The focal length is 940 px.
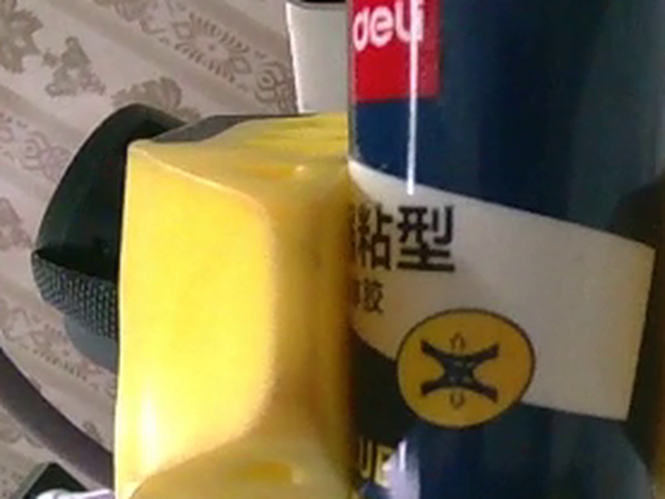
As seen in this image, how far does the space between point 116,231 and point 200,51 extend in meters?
0.529

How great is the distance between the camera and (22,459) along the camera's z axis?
2.760ft

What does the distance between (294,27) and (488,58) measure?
0.315ft

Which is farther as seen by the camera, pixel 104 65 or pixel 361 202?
pixel 104 65

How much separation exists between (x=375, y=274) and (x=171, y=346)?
2.0 centimetres

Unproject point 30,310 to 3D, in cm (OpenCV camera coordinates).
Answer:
(-24.3, 5.2, 80.5)

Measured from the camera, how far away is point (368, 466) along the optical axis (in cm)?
6.8

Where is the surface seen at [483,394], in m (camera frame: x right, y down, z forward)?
(0.010, 0.010, 0.062)

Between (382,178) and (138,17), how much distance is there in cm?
69.8

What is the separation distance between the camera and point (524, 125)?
0.199 ft

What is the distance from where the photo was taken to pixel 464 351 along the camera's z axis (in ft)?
0.204

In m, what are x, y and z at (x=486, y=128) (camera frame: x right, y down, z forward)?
(0.010, -0.008, 0.061)

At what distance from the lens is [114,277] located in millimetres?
218

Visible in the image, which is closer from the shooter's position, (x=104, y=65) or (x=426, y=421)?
(x=426, y=421)

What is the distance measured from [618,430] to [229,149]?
0.137 feet

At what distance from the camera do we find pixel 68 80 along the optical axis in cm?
75.1

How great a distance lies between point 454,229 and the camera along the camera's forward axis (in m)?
0.062

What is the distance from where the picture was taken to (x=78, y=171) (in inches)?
8.73

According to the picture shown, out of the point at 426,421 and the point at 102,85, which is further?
the point at 102,85

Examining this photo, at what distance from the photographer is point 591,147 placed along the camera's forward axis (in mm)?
61
